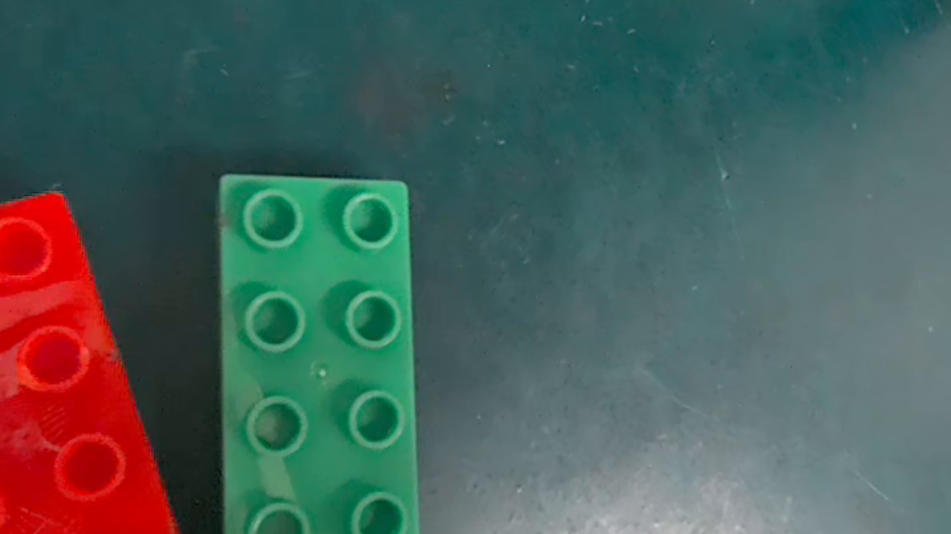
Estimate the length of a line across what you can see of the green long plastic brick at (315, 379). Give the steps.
Physical size: about 3.0 cm
Opposite edges: (221, 381), (412, 378)
Apparent size = sqrt((412 - 221)^2 + (381 - 378)^2) = 191 px
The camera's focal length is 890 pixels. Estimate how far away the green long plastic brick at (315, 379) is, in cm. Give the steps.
Depth = focal length * physical size / apparent size = 890 * 3.0 / 191 = 14.0 cm
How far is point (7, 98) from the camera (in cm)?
15.0
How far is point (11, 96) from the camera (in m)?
0.151
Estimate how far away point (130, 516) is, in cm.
13.6
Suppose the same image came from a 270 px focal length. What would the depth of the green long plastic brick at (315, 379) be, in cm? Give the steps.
Depth = focal length * physical size / apparent size = 270 * 3.0 / 191 = 4.2 cm
